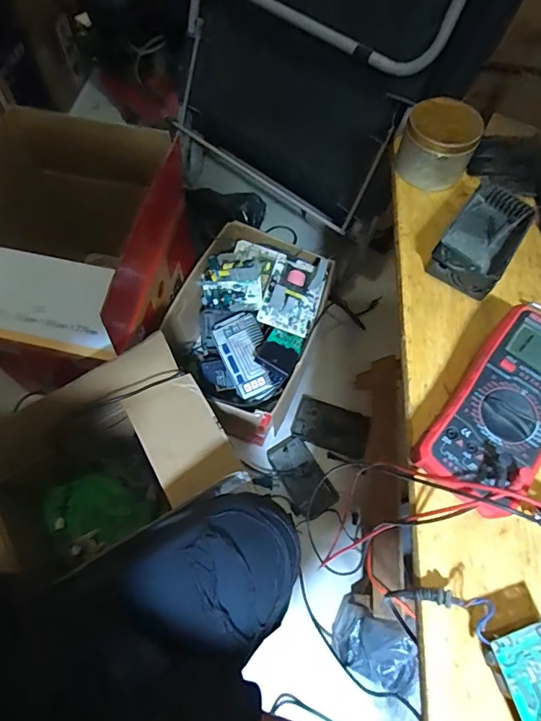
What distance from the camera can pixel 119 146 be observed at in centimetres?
81.5

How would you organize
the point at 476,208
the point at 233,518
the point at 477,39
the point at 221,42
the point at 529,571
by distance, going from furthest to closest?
the point at 221,42, the point at 477,39, the point at 476,208, the point at 233,518, the point at 529,571

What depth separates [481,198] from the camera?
1.643 ft

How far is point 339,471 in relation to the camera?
3.078 feet

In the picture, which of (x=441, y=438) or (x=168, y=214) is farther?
(x=168, y=214)

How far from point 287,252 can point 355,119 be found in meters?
0.282

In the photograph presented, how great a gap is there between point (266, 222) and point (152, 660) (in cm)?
104.1

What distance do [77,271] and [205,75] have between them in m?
0.541

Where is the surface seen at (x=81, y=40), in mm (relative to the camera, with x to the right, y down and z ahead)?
(-531, -898, 1269)

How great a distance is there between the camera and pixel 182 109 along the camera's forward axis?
101.7 centimetres

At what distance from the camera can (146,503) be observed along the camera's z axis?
0.726 metres

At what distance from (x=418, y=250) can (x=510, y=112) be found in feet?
2.703

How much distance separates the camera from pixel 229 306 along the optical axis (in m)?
0.899

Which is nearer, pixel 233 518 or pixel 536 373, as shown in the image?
pixel 536 373

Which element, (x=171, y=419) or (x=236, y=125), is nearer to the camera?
(x=171, y=419)

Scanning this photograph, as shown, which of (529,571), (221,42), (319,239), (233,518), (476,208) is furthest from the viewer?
(319,239)

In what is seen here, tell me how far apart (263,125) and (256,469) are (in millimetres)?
741

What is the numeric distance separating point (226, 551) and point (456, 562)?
0.202m

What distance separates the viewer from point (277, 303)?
0.862 metres

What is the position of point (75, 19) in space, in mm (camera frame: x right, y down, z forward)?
(-538, -942, 1249)

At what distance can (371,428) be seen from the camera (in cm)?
96.6

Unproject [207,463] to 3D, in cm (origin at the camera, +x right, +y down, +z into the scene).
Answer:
(-8.9, 14.6, 63.7)

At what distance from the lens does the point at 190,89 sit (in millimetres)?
975
